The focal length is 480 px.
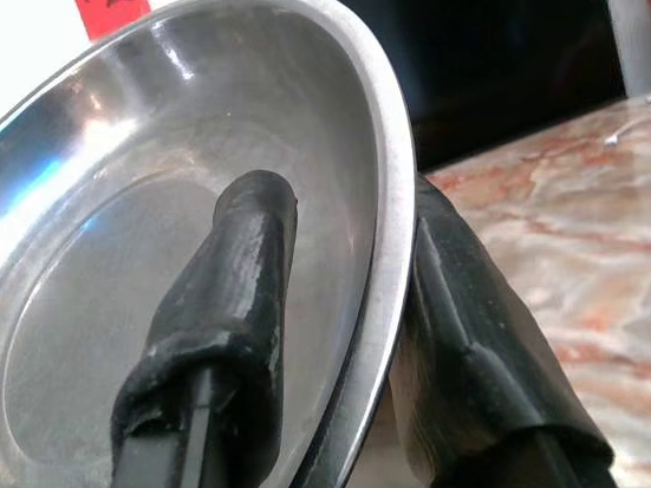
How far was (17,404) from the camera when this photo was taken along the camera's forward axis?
145 mm

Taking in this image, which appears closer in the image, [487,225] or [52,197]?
[52,197]

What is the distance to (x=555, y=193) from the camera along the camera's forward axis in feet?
1.910

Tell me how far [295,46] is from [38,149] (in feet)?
0.408

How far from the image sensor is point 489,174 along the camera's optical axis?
2.420 ft

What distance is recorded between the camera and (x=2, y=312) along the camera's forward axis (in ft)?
0.565

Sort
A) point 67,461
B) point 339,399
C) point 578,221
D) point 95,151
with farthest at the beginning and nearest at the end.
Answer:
point 578,221, point 95,151, point 67,461, point 339,399

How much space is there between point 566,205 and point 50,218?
1.703ft

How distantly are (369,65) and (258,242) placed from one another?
4.7cm

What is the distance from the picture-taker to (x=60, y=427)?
5.25 inches

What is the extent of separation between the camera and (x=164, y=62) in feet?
0.546

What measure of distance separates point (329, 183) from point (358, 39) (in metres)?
0.036

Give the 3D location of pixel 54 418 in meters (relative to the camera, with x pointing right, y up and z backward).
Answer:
(-0.078, -0.050, -0.136)

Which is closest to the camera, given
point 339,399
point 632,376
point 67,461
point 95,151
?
point 339,399

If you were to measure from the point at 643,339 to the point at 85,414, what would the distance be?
33.1 cm

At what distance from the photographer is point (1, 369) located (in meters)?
0.157

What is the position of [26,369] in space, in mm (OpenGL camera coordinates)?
(-96, -40, -152)

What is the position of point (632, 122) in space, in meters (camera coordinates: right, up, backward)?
(0.462, 0.184, -0.734)

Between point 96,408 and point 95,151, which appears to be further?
point 95,151

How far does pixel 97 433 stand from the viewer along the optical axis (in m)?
0.127

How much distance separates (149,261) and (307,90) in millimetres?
73

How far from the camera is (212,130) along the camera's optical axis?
16.2cm

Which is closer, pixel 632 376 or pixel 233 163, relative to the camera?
pixel 233 163
